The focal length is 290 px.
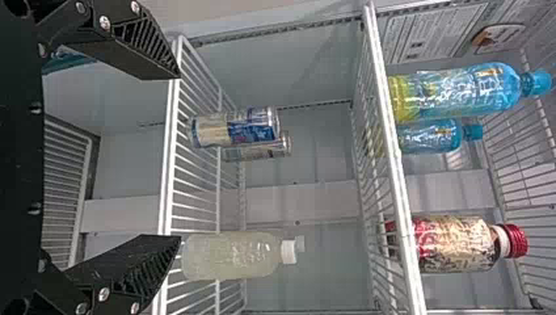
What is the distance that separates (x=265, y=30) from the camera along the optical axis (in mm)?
446

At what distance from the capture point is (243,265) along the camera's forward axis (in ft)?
1.214

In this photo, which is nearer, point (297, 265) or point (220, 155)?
point (220, 155)

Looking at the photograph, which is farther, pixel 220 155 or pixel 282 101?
pixel 282 101

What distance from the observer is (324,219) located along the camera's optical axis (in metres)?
0.649

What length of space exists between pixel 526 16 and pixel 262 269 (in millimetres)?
555

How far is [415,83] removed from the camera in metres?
0.360

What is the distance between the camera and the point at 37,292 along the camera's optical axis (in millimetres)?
79

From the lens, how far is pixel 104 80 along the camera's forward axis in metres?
0.562

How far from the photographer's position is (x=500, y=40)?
48.6 centimetres

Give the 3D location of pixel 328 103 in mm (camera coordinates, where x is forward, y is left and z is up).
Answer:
(693, -112, 129)

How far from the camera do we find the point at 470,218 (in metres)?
0.325

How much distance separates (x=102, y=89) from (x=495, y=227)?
2.337ft

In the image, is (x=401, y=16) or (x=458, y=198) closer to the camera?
(x=401, y=16)

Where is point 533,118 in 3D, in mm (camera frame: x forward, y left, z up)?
(529, -469, 70)

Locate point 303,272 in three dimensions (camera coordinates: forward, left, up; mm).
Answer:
(647, -48, -264)

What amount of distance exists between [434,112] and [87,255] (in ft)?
2.904

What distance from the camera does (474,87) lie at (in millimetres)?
347

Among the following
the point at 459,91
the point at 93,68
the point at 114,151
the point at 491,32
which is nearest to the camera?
the point at 459,91

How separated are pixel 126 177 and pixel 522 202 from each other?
95.1cm

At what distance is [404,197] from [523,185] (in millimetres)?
437

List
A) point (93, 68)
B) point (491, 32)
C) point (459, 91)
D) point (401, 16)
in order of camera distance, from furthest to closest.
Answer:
point (93, 68) → point (491, 32) → point (401, 16) → point (459, 91)

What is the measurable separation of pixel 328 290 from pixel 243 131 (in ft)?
1.400
